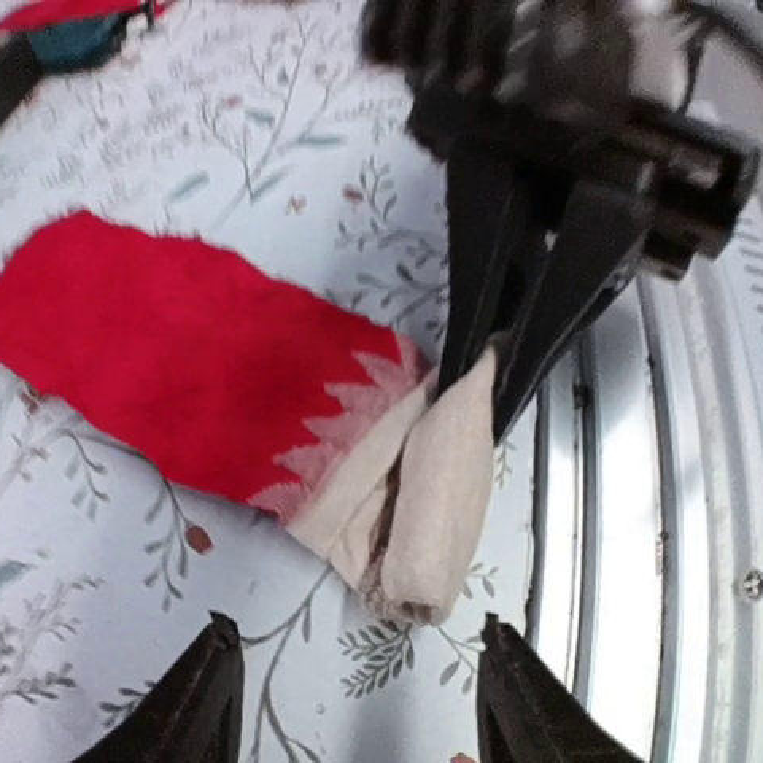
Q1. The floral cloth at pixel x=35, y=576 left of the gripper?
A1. Yes.

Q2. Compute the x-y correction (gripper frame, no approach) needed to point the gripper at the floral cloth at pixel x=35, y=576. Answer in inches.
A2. Left: 4.2 inches, then down: 1.5 inches.

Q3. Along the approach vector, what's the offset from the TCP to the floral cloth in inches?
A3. 1.7 inches.

